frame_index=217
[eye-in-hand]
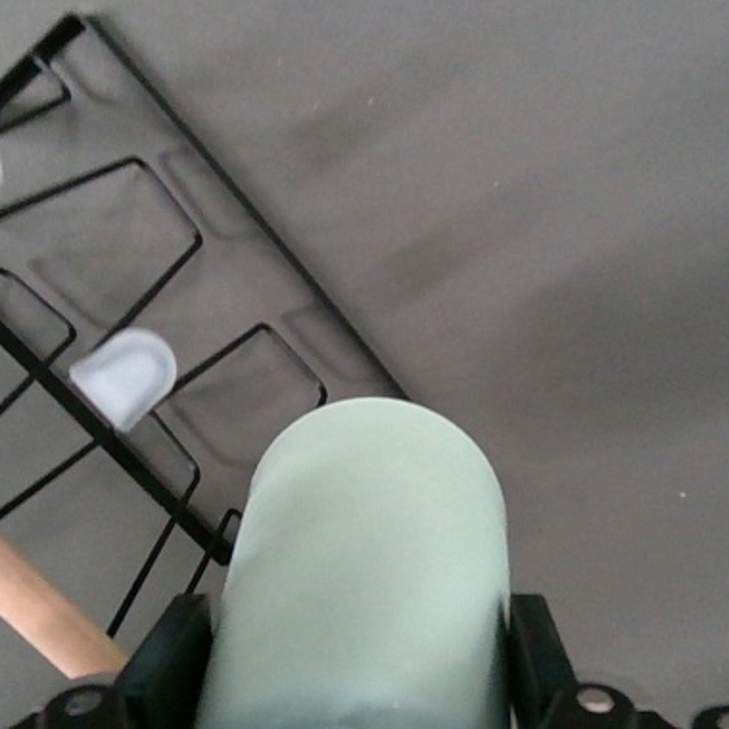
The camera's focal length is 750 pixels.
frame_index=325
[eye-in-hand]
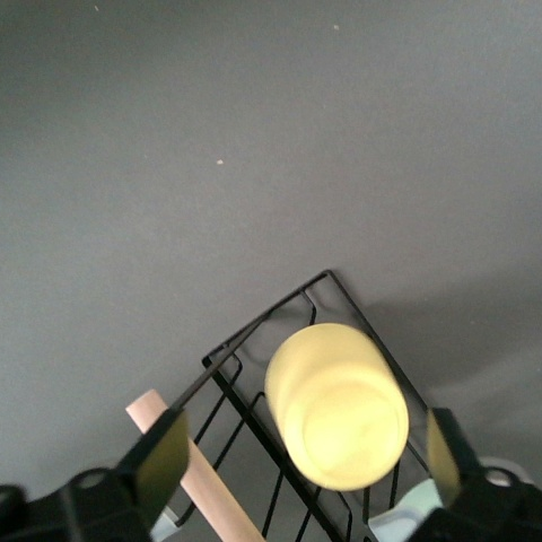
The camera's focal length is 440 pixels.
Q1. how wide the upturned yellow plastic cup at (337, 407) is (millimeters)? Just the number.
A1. 63

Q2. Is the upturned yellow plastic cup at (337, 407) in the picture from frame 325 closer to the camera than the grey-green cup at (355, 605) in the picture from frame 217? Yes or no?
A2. no

